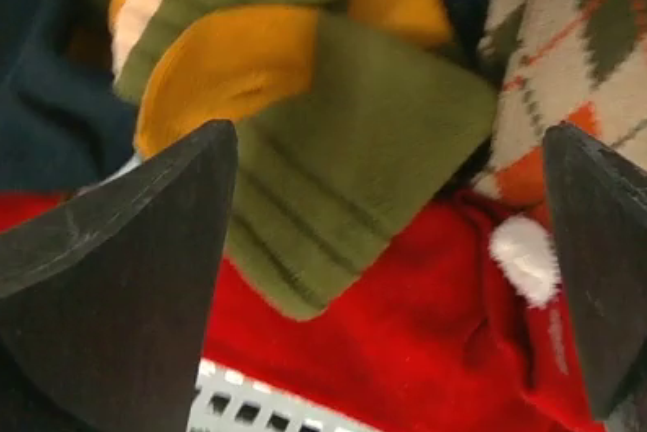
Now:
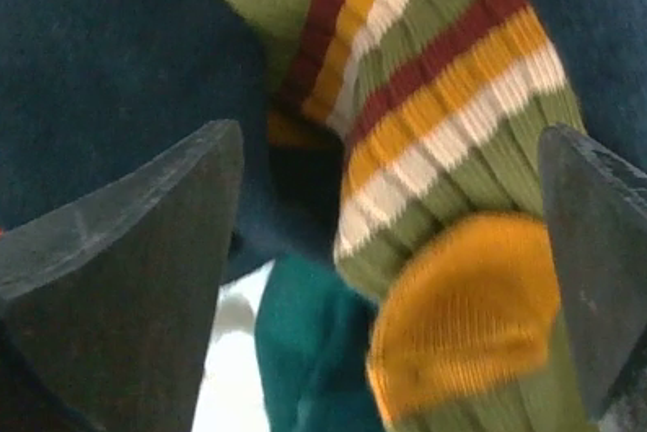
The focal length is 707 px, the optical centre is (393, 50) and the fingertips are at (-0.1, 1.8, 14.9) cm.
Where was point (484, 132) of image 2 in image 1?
out of view
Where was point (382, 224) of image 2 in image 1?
[134, 46]
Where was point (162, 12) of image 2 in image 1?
out of view
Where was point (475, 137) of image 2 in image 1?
out of view
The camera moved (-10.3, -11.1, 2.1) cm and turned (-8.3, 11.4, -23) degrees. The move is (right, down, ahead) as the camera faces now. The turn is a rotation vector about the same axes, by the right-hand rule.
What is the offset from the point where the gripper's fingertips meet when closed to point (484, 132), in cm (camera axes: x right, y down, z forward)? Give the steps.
Same point in image 1: out of view, so can't triangulate
Depth: about 16.9 cm
Right of the camera = (x - centre x) * depth / focal length = (484 - 393) * 16.9 / 707 = 2.2 cm
Down from the camera = (y - centre y) * depth / focal length = (132 - 50) * 16.9 / 707 = 2.0 cm
Offset = (right, down, depth) - fingertips = (2.2, 2.0, 16.9) - (-0.1, 1.8, 14.9) = (2.3, 0.2, 2.0) cm
Between the fingers? maybe
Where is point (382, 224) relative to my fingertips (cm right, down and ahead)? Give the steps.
Same point in image 1: (134, 46)
Lens distortion: small
With the camera's turn undone = (134, 46) rotated by (8.3, -11.4, 23) degrees = (2, -205)
Shift in y = -205 - 224 = -429 px
Pixels from centre = -205 - 50 = -255 px
Depth = (focal length * move down - pixels from centre * move ahead) / shift = (707 * (-11.1) - (-255) * 2.1) / (-429) = (-7847.7 - (-535.5)) / (-429) = -7312.2 / (-429) = 17.0 cm
Right of the camera = (x - centre x) * depth / focal length = (382 - 393) * 17.0 / 707 = -0.3 cm
Down from the camera = (y - centre y) * depth / focal length = (224 - 50) * 17.0 / 707 = 4.2 cm
Offset = (right, down, depth) - fingertips = (-0.3, 4.2, 17.0) - (-0.1, 1.8, 14.9) = (-0.2, 2.4, 2.1) cm
Between the fingers? no
